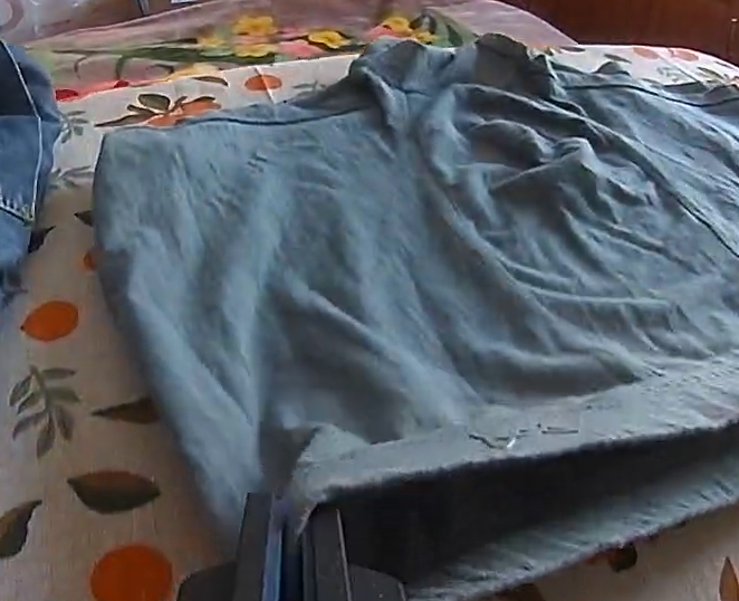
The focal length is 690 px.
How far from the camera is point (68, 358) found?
0.692 feet

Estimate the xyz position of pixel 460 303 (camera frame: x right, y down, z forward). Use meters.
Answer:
(0.031, 0.001, 0.236)

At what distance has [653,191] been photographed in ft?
1.01

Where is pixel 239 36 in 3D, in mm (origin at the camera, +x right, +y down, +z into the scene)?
(-229, -490, 1192)

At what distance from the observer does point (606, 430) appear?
15.7 cm

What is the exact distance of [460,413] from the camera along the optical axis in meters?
0.20

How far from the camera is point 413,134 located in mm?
325

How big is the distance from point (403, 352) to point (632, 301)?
0.09 m

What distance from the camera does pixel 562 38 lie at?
1.35 metres

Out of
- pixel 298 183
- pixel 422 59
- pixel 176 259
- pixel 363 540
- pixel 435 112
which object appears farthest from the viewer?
pixel 422 59

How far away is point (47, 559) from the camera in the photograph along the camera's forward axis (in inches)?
6.12

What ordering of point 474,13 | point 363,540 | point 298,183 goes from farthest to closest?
point 474,13, point 298,183, point 363,540

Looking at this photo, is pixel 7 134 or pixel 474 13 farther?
pixel 474 13

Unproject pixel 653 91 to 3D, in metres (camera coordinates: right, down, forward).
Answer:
(0.189, -0.139, 0.414)

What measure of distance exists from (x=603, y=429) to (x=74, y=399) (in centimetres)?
15.3

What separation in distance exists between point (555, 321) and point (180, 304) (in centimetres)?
12.6

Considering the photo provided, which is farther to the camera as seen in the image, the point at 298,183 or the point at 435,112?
the point at 435,112

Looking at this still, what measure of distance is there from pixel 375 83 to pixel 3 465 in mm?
263

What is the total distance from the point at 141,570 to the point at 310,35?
1.19 m

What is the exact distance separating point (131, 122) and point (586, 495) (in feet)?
0.95

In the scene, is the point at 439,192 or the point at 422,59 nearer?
the point at 439,192

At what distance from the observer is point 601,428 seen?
157 millimetres

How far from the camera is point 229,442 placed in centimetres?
18.2
